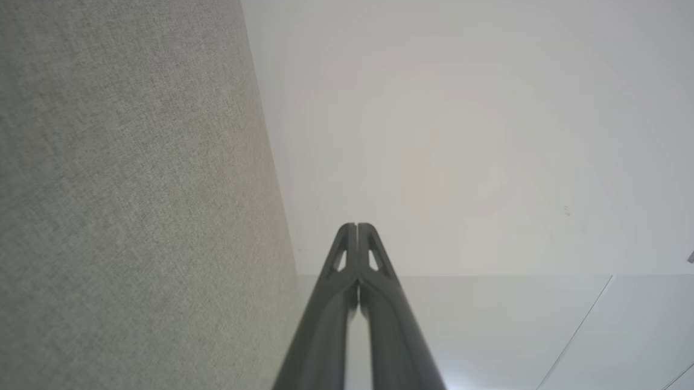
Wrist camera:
Do you think pixel (153, 188) or pixel (254, 354) is closer to the camera? Tell me briefly.
It's pixel (153, 188).
Is the distance from the camera to pixel (279, 229) smaller than the distance from the camera to pixel (210, 16)?
no
What's the distance from my viewpoint to pixel (104, 40) in cm? Tell me briefly.
Around 14.2 cm.
distance from camera to pixel (239, 109) in cm? Tell me briefly.
Around 29.0 cm.
